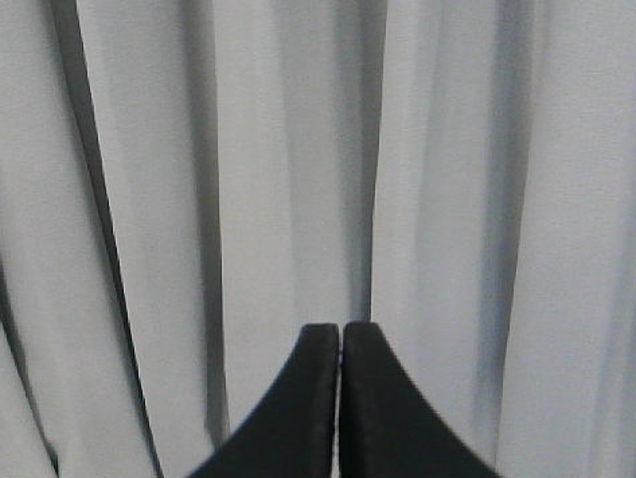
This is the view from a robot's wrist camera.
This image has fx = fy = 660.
[INFO] depth to point (555,183): 46.8 centimeters
[INFO] camera-to-point (287,23) distance: 45.0 centimeters
[INFO] point (171,337) distance to camera: 58.6 centimeters
[INFO] deeper of point (36,419) and point (488,80): point (36,419)
[INFO] more distant of point (129,132) / point (19,303): point (19,303)
[INFO] point (287,23) distance from point (36,419): 48.9 centimeters
